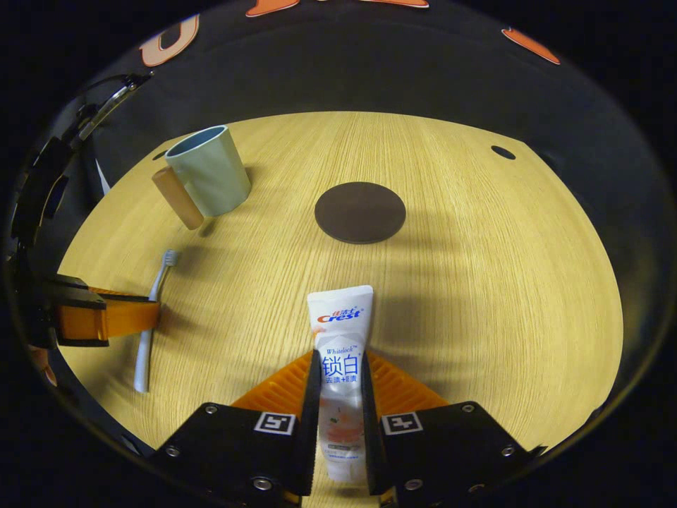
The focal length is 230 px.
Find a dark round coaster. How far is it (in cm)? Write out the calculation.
Pixel: (360, 212)
Opposite edges: (314, 213), (405, 213)
Apparent span = 405 - 314 = 91 px
Real span ~ 8.5 cm
Distance from the camera = focal length * real span / apparent span = 230 * 8.5 / 91 = 21.5 cm
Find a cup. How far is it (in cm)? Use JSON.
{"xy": [210, 173], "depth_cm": 17.6}
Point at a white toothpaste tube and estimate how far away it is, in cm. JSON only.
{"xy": [339, 331], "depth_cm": 14.1}
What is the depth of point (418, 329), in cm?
14.3
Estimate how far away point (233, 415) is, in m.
0.06
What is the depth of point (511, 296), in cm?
14.7
